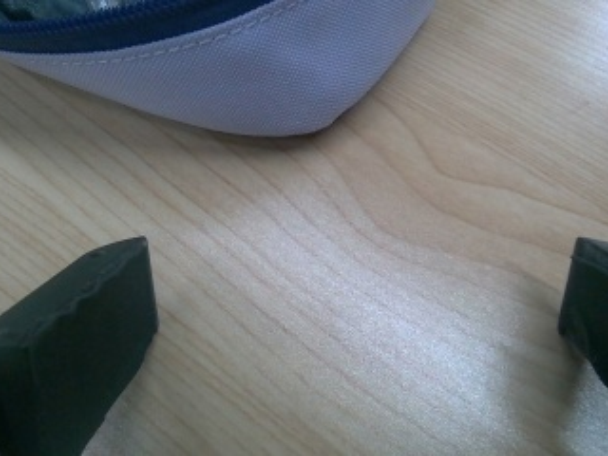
viewer distance to the point at column 38, row 272: 0.105 metres
viewer distance to the point at column 280, row 335: 0.096 metres
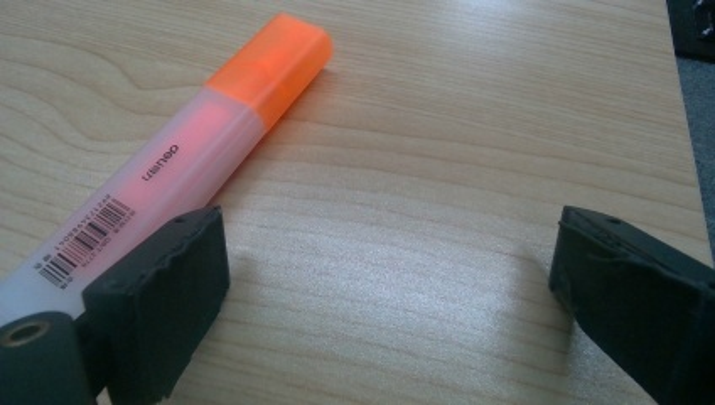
viewer distance to the point at column 555, row 59: 0.138 metres
viewer distance to the point at column 145, row 331: 0.058 metres
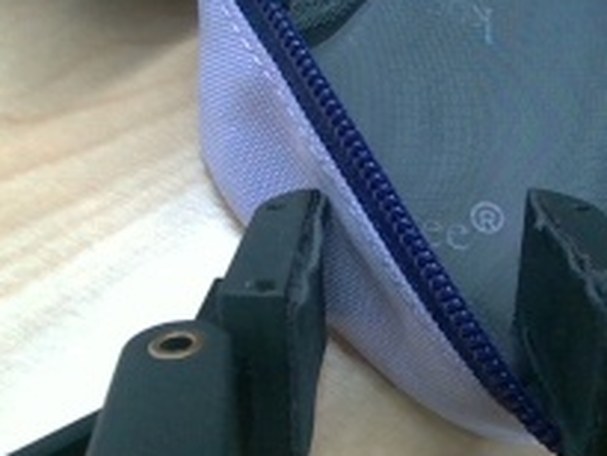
viewer distance to the point at column 63, row 173: 0.125 metres
viewer distance to the point at column 265, row 152: 0.096 metres
